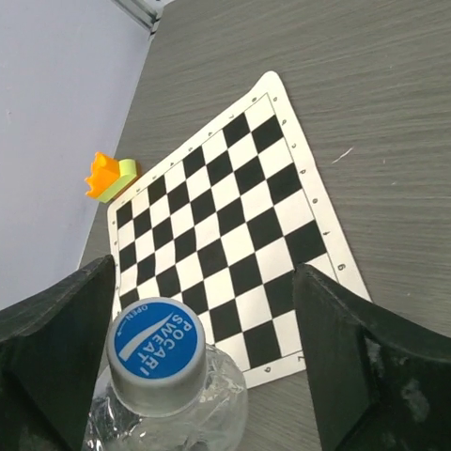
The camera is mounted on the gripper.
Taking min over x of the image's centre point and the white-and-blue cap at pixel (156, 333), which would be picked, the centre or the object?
the object

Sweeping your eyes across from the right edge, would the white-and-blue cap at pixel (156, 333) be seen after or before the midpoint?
after

